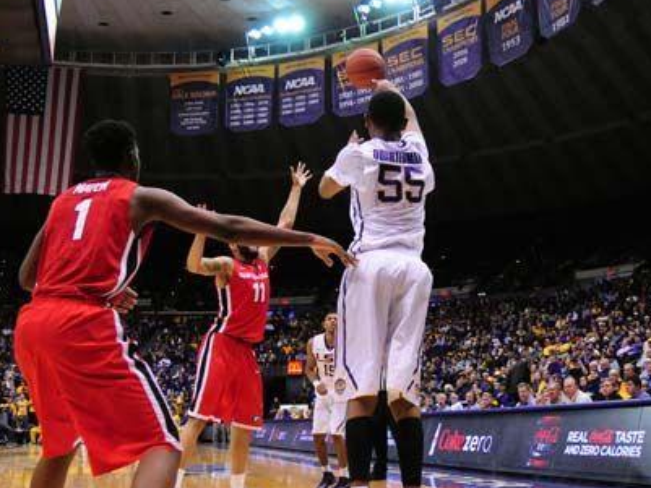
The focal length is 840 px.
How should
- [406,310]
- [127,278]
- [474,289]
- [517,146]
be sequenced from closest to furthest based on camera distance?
[127,278] < [406,310] < [517,146] < [474,289]

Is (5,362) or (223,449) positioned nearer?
(223,449)

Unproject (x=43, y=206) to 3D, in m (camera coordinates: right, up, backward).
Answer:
(-10.50, 1.39, -31.75)

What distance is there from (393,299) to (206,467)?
930cm

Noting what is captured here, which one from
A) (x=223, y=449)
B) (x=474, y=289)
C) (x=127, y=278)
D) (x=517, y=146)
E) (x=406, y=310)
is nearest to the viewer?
(x=127, y=278)

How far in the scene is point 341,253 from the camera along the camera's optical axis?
353 centimetres

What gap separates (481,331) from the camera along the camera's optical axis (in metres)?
25.0

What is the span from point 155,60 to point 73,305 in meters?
25.4

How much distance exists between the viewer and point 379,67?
435 cm

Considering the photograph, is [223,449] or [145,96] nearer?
[223,449]

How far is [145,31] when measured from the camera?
85.2ft

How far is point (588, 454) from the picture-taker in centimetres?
867

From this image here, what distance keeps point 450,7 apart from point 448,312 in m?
11.4

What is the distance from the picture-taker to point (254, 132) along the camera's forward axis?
26.8m

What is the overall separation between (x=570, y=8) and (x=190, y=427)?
13.3 m

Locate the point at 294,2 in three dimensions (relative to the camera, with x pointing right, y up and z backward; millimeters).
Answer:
(-882, 6991, -24187)

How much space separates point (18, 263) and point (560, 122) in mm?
22260

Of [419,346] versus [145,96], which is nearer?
[419,346]

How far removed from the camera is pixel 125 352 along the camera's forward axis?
3.09 m

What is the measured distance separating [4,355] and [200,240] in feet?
88.8

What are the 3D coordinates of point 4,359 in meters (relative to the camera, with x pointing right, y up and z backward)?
(-11.18, -4.02, -29.82)

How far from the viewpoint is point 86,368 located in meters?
2.99

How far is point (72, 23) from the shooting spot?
25.2m
